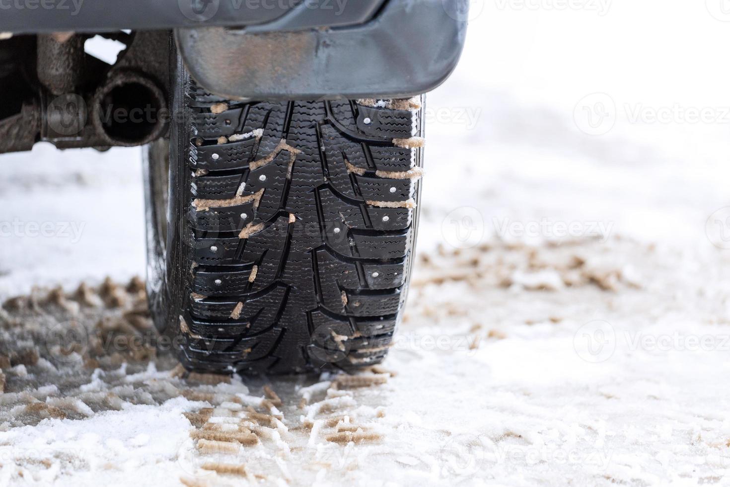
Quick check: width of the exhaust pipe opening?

2.8 inches

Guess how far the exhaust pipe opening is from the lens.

41.1 inches

